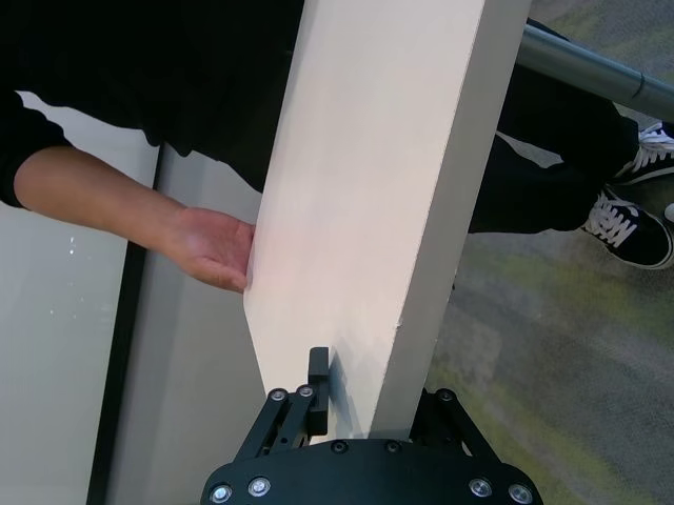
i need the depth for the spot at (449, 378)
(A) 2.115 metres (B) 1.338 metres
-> B
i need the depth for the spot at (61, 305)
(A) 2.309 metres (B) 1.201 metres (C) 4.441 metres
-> B
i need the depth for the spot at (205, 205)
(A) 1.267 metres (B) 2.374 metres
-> A
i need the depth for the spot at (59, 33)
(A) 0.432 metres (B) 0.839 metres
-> A
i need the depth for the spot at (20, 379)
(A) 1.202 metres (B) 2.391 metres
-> A
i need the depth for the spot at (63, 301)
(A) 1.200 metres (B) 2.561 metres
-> A
